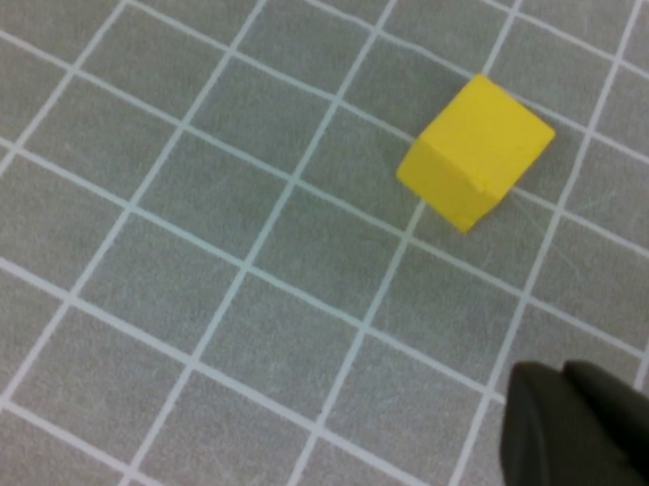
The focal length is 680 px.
**Would the yellow cube go between two walls 2 cm apart?**
No.

**If I'm looking through this camera, how far away is the yellow cube?**
23.5 cm.

